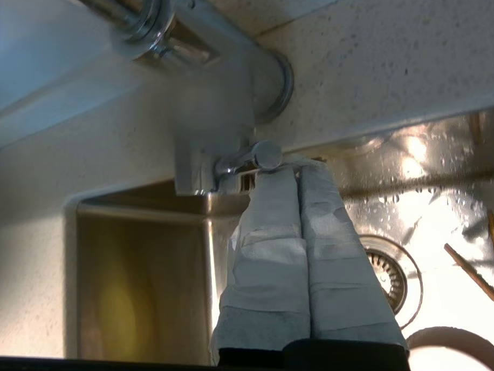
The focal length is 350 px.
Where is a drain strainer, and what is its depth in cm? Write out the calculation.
Position in the image: (396, 271)
Endpoints: (380, 237), (416, 314)
Span in pixels = √((416 − 380)² + (314 − 237)²) = 85 px
Physical span ≈ 9.1 cm
Distance from the camera = focal length × physical span ÷ span in pixels = 350 × 9.1 ÷ 85 = 37.5 cm
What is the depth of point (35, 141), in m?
0.412
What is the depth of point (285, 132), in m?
0.241
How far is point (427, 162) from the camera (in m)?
0.375
